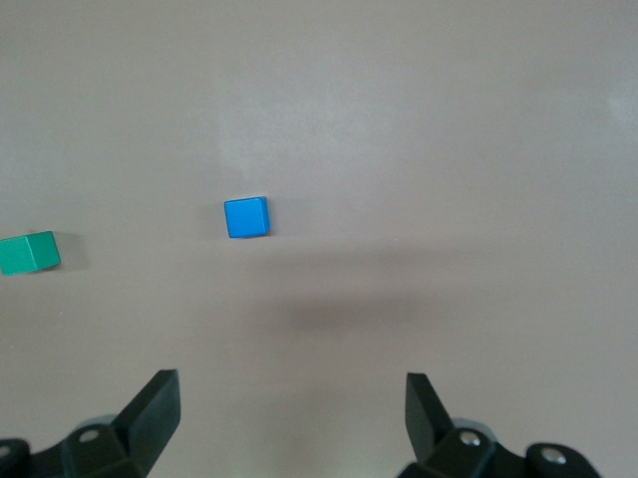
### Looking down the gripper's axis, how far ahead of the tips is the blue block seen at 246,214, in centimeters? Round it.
I'd say 36 cm.

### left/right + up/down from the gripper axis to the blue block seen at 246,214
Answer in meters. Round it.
The sideways and vertical offset from the gripper's axis to the blue block seen at 246,214 is 0.08 m left and 0.05 m up.

